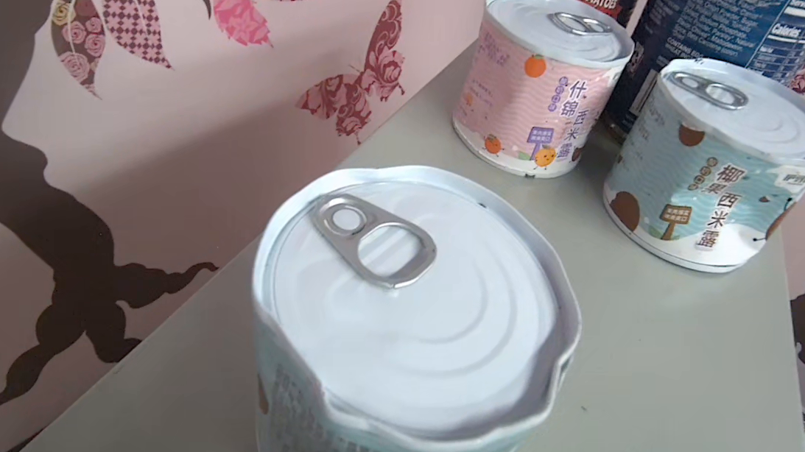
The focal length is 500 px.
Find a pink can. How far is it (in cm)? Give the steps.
Pixel: (551, 52)
Opposite edges: (473, 60), (602, 108)
Apparent size = √((602 - 473)² + (108 - 60)²) = 138 px
Real size ≈ 6.5 cm
Depth = focal length × real size / apparent size = 500 × 6.5 / 138 = 23.6 cm
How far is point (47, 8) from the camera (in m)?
0.32
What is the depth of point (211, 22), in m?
0.41
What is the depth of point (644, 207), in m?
0.23
